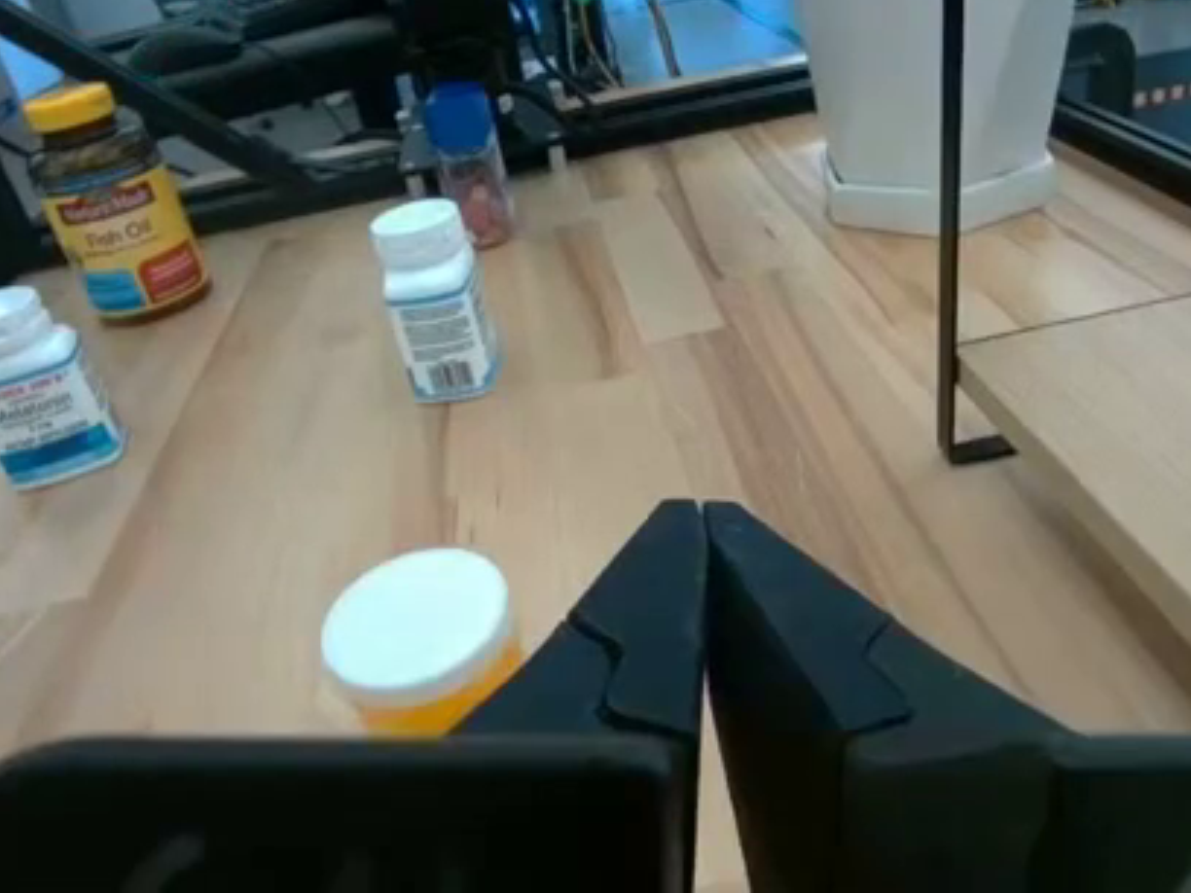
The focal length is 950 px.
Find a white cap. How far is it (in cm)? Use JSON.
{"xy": [421, 628], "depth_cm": 21.6}
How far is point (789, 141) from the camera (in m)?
0.677
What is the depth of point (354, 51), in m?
1.080
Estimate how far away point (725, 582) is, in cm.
8.5
